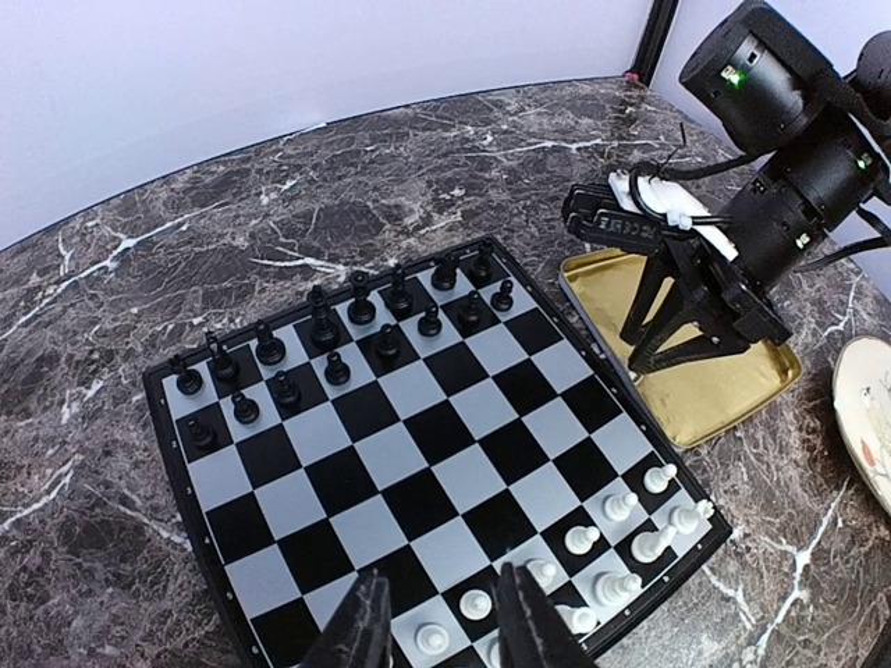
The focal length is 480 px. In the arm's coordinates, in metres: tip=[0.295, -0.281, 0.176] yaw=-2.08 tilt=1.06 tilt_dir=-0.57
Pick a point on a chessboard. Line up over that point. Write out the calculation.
Chessboard: pixel (415, 425)
Spot straight below the gripper: (412, 619)
Gap right in the picture ≈ 0.000 m
Gap up in the picture ≈ 0.110 m
Picture right, in the arm's axes = (cos(yaw), sin(yaw)) = (cos(-2.08), sin(-2.08)) = (-0.487, -0.873)
Picture up, in the arm's axes = (-sin(yaw), cos(yaw)) = (0.873, -0.487)
Move = gap right × picture right + gap up × picture up = 0.000 × (-0.487, -0.873) + 0.110 × (0.873, -0.487) = (0.096, -0.054) m
Target = tip + move = (0.295, -0.281) + (0.096, -0.054) = (0.391, -0.335) m
Length of the move = √(0.096² + (-0.054)²) = 0.110 m
Lined up already (within 0.02 m)? 0.110 ≥ 0.02, so no
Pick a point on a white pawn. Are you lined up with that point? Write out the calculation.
White pawn: pixel (657, 479)
Spot straight below the gripper: (412, 619)
Gap right in the picture ≈ 0.144 m
Gap up in the picture ≈ 0.071 m
Picture right, in the arm's axes = (cos(yaw), sin(yaw)) = (cos(-2.08), sin(-2.08)) = (-0.487, -0.873)
Picture up, in the arm's axes = (-sin(yaw), cos(yaw)) = (0.873, -0.487)
Move = gap right × picture right + gap up × picture up = 0.144 × (-0.487, -0.873) + 0.071 × (0.873, -0.487) = (-0.008, -0.160) m
Target = tip + move = (0.295, -0.281) + (-0.008, -0.160) = (0.287, -0.441) m
Length of the move = √((-0.008)² + (-0.160)²) = 0.160 m
Lined up (within 0.02 m)? 0.160 ≥ 0.02, so no
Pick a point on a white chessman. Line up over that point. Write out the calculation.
White chessman: pixel (650, 543)
Spot straight below the gripper: (412, 619)
Gap right in the picture ≈ 0.126 m
Gap up in the picture ≈ 0.031 m
Picture right, in the arm's axes = (cos(yaw), sin(yaw)) = (cos(-2.08), sin(-2.08)) = (-0.487, -0.873)
Picture up, in the arm's axes = (-sin(yaw), cos(yaw)) = (0.873, -0.487)
Move = gap right × picture right + gap up × picture up = 0.126 × (-0.487, -0.873) + 0.031 × (0.873, -0.487) = (-0.034, -0.125) m
Target = tip + move = (0.295, -0.281) + (-0.034, -0.125) = (0.261, -0.406) m
Length of the move = √((-0.034)² + (-0.125)²) = 0.130 m
Lined up already (within 0.02 m)? 0.130 ≥ 0.02, so no
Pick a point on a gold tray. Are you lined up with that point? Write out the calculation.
Gold tray: pixel (698, 400)
Spot straight below the gripper: (412, 619)
Gap right in the picture ≈ 0.208 m
Gap up in the picture ≈ 0.138 m
Picture right, in the arm's axes = (cos(yaw), sin(yaw)) = (cos(-2.08), sin(-2.08)) = (-0.487, -0.873)
Picture up, in the arm's axes = (-sin(yaw), cos(yaw)) = (0.873, -0.487)
Move = gap right × picture right + gap up × picture up = 0.208 × (-0.487, -0.873) + 0.138 × (0.873, -0.487) = (0.019, -0.249) m
Target = tip + move = (0.295, -0.281) + (0.019, -0.249) = (0.314, -0.530) m
Length of the move = √(0.019² + (-0.249)²) = 0.250 m
Lined up (within 0.02 m)? 0.250 ≥ 0.02, so no
